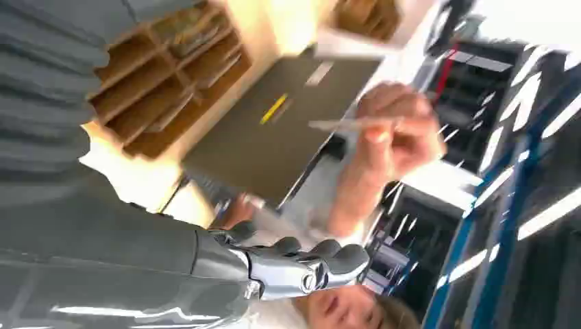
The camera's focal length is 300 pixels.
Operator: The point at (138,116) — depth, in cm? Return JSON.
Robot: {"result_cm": 33.5}
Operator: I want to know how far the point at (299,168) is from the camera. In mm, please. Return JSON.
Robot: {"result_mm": 426}
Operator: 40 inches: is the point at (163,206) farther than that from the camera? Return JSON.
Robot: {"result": false}
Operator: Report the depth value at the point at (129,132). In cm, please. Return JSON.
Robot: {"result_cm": 32.7}
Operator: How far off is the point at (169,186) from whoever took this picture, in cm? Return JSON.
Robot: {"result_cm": 57.9}
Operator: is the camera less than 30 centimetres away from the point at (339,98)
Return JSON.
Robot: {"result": false}
